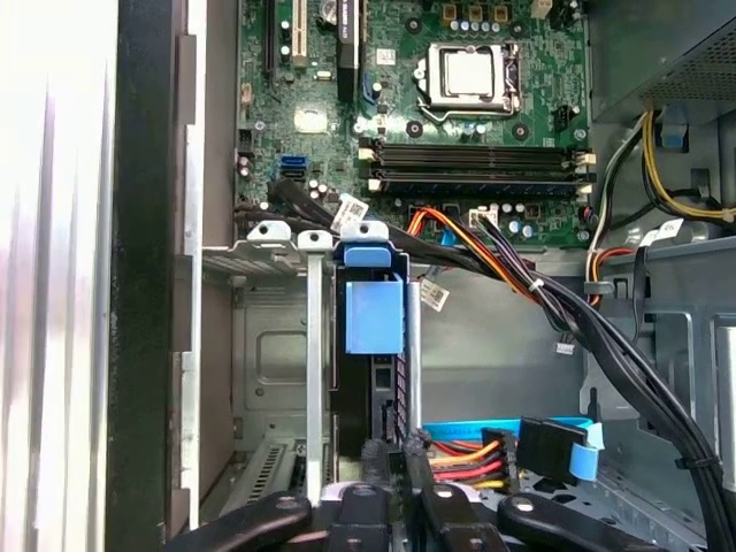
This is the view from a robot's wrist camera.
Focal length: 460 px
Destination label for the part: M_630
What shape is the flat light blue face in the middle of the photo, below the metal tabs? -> Roughly rectangular
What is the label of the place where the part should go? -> M_630
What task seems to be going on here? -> Working on a computer's internal parts
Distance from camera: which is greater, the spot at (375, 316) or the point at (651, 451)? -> point at (651, 451)
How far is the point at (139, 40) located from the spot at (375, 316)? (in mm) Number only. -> 120
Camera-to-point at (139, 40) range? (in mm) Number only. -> 146
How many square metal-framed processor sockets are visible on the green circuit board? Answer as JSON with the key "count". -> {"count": 1}
